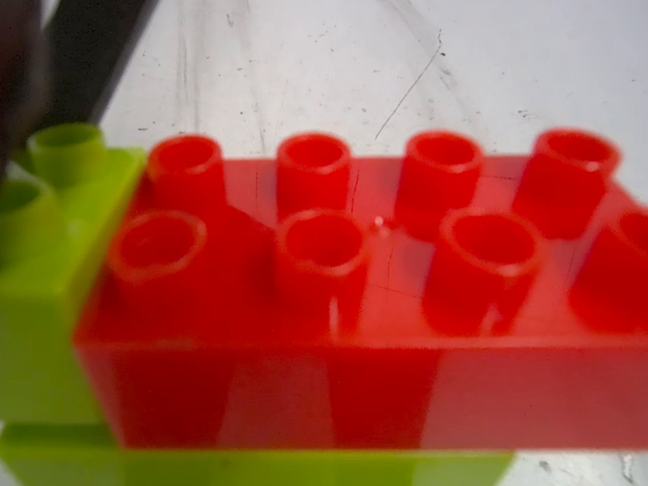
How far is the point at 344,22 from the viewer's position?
25.4cm

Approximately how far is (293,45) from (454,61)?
8.3 centimetres

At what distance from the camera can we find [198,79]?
219 mm

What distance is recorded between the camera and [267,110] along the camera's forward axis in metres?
0.206

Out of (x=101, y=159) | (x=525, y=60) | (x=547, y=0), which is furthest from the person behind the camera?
(x=547, y=0)

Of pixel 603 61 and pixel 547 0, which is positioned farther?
pixel 547 0

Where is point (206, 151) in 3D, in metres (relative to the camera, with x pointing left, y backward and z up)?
(0.017, -0.060, 0.012)

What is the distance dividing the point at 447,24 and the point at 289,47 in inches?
3.49

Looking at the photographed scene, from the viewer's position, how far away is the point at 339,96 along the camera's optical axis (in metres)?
0.214

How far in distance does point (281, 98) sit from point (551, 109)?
0.400ft

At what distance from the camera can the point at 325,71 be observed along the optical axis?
22.6cm

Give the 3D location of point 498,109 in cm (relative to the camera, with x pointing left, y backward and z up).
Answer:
(-7.7, -21.2, 5.7)

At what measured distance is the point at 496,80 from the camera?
0.226 metres

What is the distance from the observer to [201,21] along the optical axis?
25.3 centimetres

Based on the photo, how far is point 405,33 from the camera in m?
0.247

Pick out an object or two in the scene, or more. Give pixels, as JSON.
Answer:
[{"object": "green block", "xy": [257, 478]}, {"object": "red brick", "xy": [411, 339]}]

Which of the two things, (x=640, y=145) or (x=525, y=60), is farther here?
(x=525, y=60)

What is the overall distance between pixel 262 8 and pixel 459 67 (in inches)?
4.72
